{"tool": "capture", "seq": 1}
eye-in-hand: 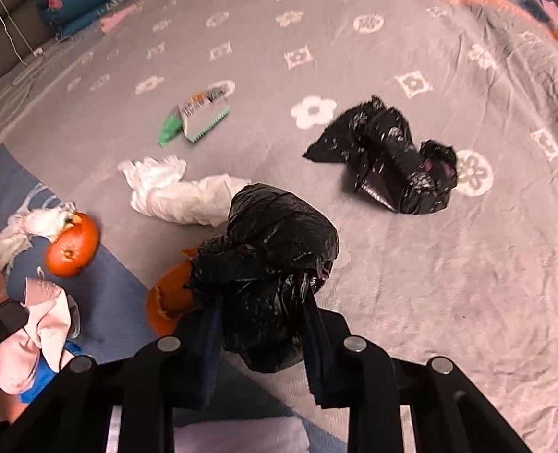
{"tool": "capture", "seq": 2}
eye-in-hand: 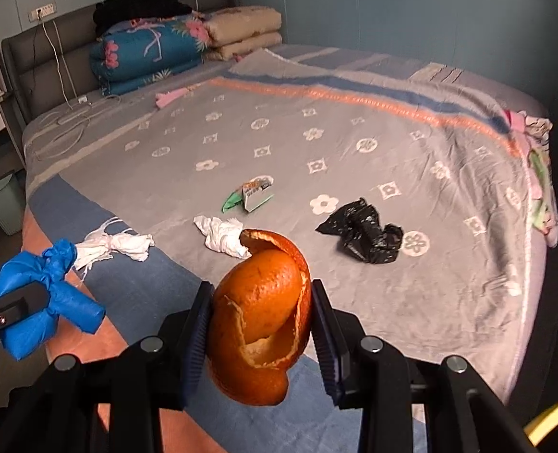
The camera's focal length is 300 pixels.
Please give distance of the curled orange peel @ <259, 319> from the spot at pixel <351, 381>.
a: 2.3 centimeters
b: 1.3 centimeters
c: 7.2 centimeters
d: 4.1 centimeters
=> d
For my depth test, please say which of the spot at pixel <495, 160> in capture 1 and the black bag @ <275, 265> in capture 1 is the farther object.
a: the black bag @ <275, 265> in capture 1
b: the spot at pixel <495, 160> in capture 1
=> b
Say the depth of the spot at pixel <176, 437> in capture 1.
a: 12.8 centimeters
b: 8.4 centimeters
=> a
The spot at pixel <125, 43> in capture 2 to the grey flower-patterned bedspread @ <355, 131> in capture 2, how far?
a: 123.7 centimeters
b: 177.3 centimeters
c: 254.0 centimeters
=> a
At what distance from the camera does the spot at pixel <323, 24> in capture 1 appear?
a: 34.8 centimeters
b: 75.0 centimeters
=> a
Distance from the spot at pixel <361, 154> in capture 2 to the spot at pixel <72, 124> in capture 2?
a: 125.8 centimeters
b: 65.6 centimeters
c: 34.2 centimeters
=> a
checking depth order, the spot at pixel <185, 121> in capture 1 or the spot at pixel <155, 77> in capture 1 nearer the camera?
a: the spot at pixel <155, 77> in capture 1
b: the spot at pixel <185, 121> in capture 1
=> b
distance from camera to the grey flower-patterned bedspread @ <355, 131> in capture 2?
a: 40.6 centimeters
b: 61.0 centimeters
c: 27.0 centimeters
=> b
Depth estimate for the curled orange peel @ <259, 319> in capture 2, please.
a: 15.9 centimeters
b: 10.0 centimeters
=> b
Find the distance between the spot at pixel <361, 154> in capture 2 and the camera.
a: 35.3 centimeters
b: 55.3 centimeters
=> b
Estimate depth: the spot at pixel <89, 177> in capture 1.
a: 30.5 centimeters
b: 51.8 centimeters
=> a
